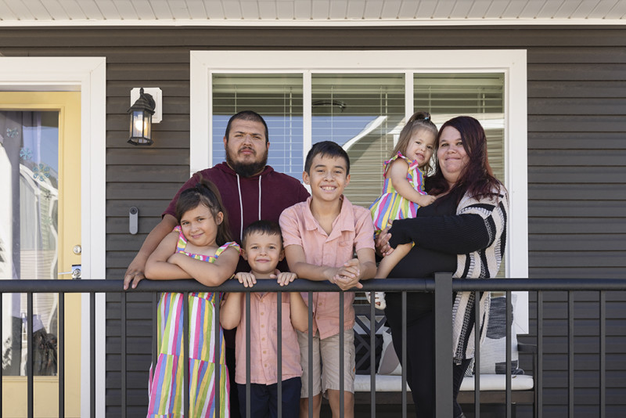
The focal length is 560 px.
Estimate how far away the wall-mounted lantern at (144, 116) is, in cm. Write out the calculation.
Edge pixels: (145, 88), (143, 145)
Physical span ≈ 35.7 cm
Span in the image = sqrt((145 - 143)^2 + (145 - 88)^2) = 57 px
Depth = focal length * physical span / span in the image = 560 * 35.7 / 57 = 350.7 cm
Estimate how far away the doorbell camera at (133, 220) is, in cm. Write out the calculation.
Edge pixels: (133, 206), (133, 234)
Physical span ≈ 18.1 cm
Span in the image = 234 - 206 = 28 px
Depth = focal length * physical span / span in the image = 560 * 18.1 / 28 = 362.0 cm
